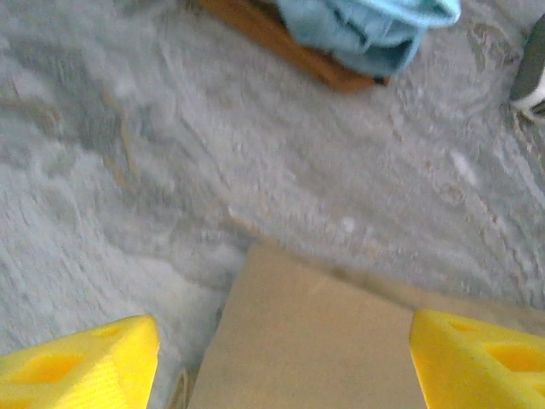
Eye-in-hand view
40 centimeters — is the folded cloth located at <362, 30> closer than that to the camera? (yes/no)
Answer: yes
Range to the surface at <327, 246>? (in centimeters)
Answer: roughly 23.2 centimeters
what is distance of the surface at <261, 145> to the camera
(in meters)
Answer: roughly 0.231 meters
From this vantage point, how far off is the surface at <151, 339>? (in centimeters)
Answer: roughly 9.0 centimeters
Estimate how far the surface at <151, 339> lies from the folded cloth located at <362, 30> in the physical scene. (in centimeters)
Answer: roughly 19.6 centimeters
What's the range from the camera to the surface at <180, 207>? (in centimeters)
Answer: roughly 21.3 centimeters
